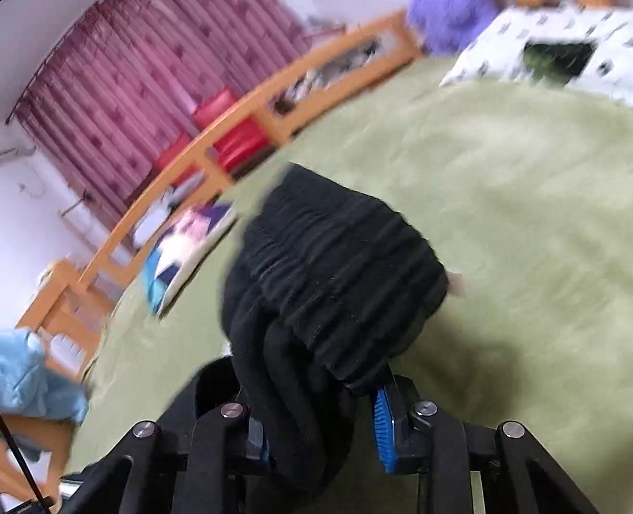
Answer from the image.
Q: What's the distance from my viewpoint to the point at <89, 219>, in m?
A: 2.187
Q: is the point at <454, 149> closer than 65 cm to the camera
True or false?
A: true
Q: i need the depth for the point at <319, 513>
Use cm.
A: 15.9
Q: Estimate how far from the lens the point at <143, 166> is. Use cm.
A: 212.5
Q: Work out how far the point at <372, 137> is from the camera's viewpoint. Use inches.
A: 25.3
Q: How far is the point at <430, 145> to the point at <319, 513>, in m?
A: 0.515
